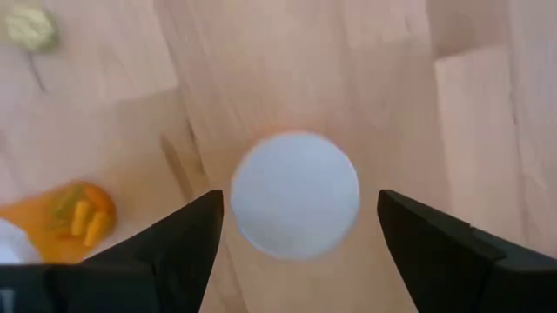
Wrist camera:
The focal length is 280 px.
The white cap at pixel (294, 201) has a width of 0.04 m.
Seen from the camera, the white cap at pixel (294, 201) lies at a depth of 0.10 m.
